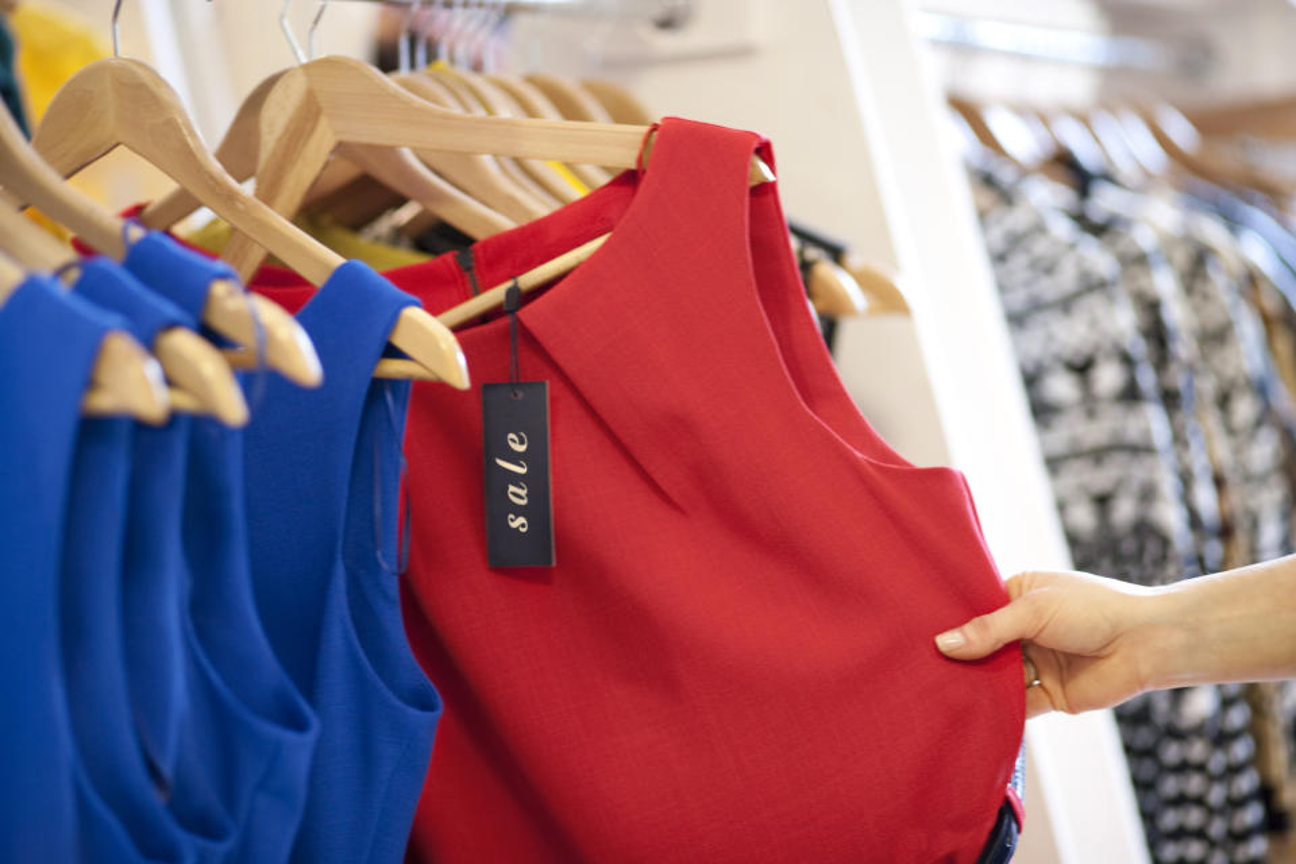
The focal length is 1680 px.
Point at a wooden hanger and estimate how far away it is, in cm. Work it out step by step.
Pixel: (413, 122)
Endpoints: (263, 118), (766, 166)
Span in the image = sqrt((766 - 263)**2 + (166 - 118)**2) = 505 px
Physical span ~ 29.4 cm
Distance from the camera = focal length * physical span / span in the image = 1680 * 29.4 / 505 = 97.8 cm
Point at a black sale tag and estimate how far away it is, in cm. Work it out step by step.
Pixel: (517, 474)
Endpoints: (515, 384), (521, 566)
Span in the image = sqrt((521 - 515)**2 + (566 - 384)**2) = 182 px
Physical span ~ 10.4 cm
Distance from the camera = focal length * physical span / span in the image = 1680 * 10.4 / 182 = 96.0 cm
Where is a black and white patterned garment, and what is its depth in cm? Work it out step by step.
Pixel: (1169, 366)
Endpoints: (1118, 212), (1223, 566)
Span in the image = sqrt((1223 - 1118)**2 + (566 - 212)**2) = 369 px
Physical span ~ 39.2 cm
Distance from the camera = focal length * physical span / span in the image = 1680 * 39.2 / 369 = 178.5 cm
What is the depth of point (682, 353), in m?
0.95
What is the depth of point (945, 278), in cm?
149.6
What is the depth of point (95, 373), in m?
0.69
